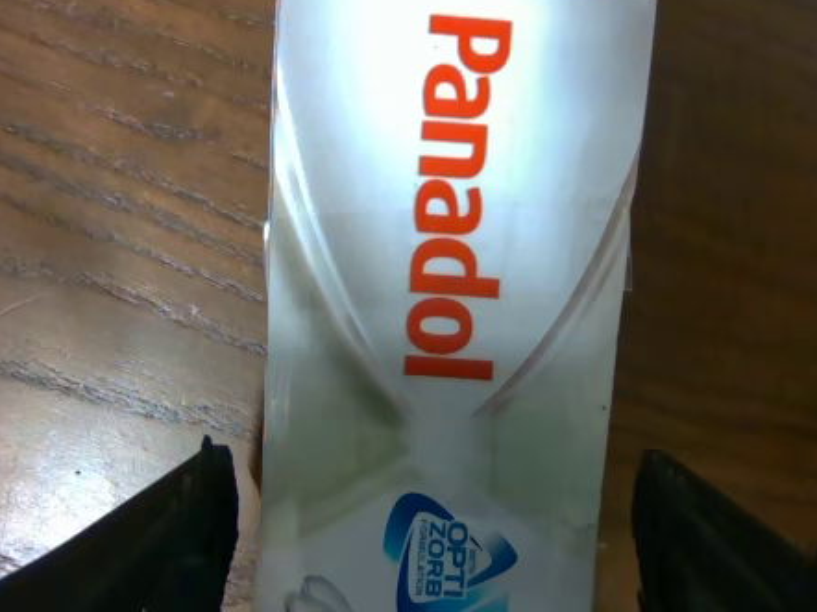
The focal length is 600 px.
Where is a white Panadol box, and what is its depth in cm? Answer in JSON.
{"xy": [459, 100], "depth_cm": 8.0}
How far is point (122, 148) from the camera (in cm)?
10.3
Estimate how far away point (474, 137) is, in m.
0.081
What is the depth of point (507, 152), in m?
0.081
